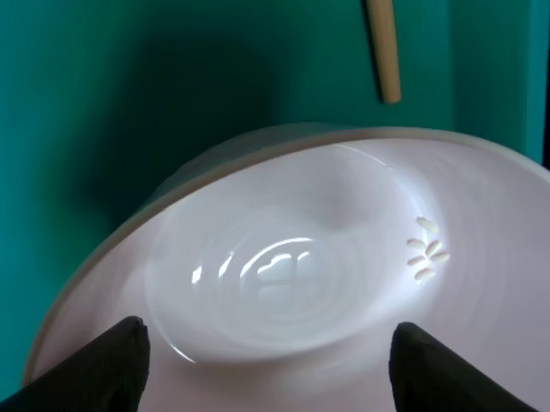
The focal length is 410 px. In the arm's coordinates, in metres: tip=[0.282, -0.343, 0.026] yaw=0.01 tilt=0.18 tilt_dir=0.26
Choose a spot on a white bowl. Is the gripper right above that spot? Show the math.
White bowl: at (295, 263)
Spot straight below the gripper: (250, 265)
Error right in the image ≈ 0.014 m
Error up in the image ≈ -0.001 m
Image right, in the arm's axes = (cos(yaw), sin(yaw)) = (cos(0.01), sin(0.01)) = (1.000, 0.010)
Image up, in the arm's axes = (-sin(yaw), cos(yaw)) = (-0.010, 1.000)
Move = error right * image right + error up * image up = 0.014 * (1.000, 0.010) + (-0.001) * (-0.010, 1.000) = (0.014, -0.001) m
Goal = tip + move = (0.282, -0.343) + (0.014, -0.001) = (0.296, -0.344) m
Length of the move = sqrt(0.014^2 + (-0.001)^2) = 0.014 m
Lined up (within 0.02 m)? 0.014 < 0.02, so yes
